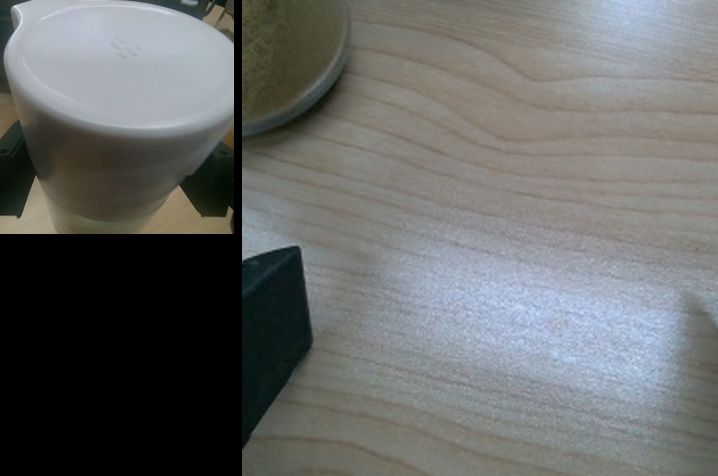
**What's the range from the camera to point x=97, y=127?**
4.6 cm

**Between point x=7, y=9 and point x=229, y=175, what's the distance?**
20.5 cm

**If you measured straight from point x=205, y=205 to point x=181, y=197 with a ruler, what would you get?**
13.8 cm

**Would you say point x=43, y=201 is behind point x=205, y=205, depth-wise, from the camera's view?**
yes

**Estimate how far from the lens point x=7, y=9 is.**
17.7 cm

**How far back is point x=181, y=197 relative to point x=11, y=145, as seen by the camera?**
13.8 cm

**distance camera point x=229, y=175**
7.7 cm

